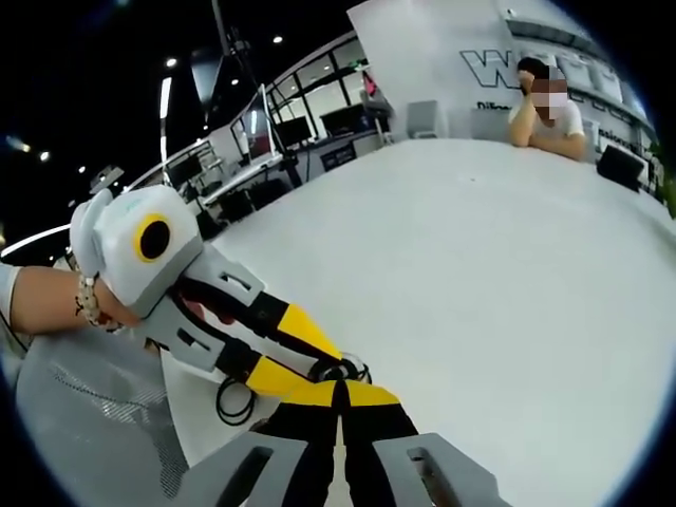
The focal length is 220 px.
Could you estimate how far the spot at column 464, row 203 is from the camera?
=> 28.9 cm.
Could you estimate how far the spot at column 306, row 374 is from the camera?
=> 15.8 cm.
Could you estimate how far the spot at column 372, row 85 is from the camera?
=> 178.5 cm.
